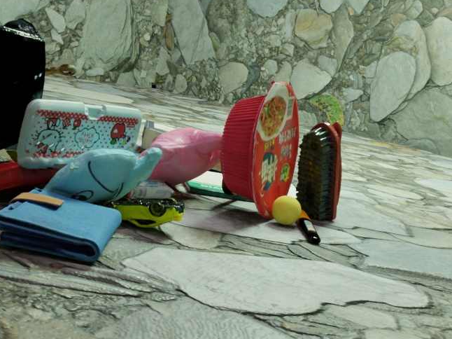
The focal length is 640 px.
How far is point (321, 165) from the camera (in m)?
0.928
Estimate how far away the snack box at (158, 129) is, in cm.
126.9
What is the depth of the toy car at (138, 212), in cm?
74.6
